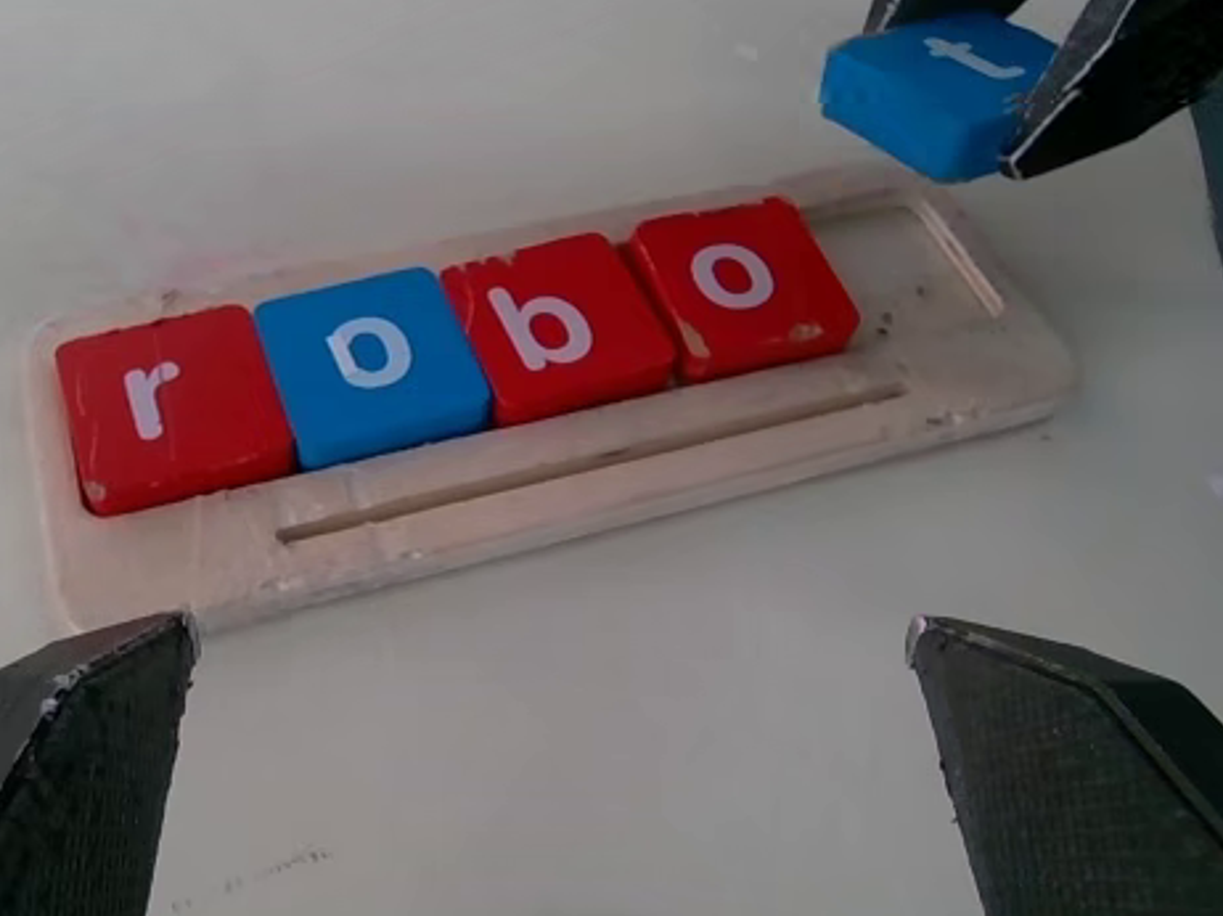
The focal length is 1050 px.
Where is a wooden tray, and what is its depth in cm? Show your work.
Pixel: (951, 358)
Endpoints: (40, 490), (1016, 295)
Size in pixels = √((1016 - 40)² + (490 - 295)²) = 995 px
Actual size ≈ 17.4 cm
Distance from the camera = focal length × actual size / size in pixels = 1050 × 17.4 / 995 = 18.4 cm
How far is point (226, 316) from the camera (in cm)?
16.9
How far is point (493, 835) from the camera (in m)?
0.14
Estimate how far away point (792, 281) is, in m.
0.18
